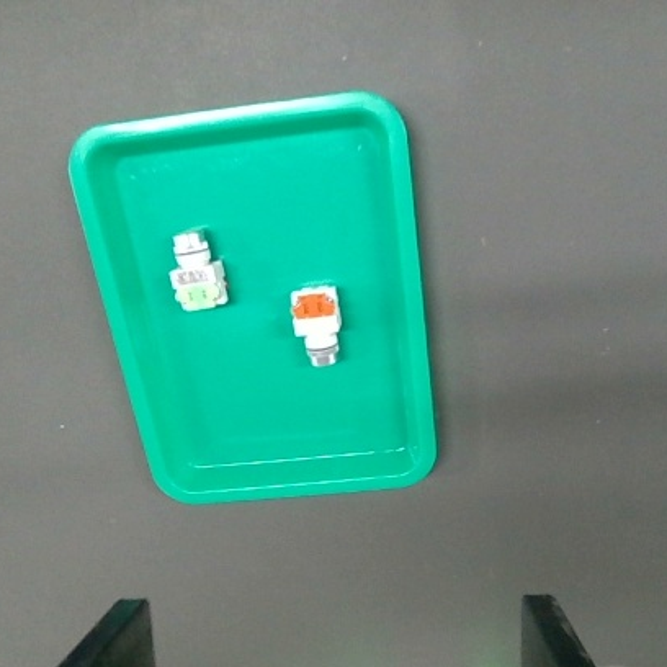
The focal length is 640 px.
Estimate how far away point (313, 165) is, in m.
0.51
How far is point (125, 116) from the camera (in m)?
0.50
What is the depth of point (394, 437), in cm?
59.5
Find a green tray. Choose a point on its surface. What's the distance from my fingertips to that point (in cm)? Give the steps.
Where the fingertips would meet: pixel (339, 638), depth: about 16.4 cm
Green tray: pixel (278, 425), depth: about 59.6 cm
Forward = object depth - fingertip depth = 59.6 - 16.4 = 43.2 cm
Right of the fingertips: about -8.4 cm
Down from the fingertips: about -3.7 cm
Total distance = sqrt(forward^2 + right^2 + down^2) = sqrt(43.2^2 + (-8.4)^2 + (-3.7)^2) = 44.2 cm
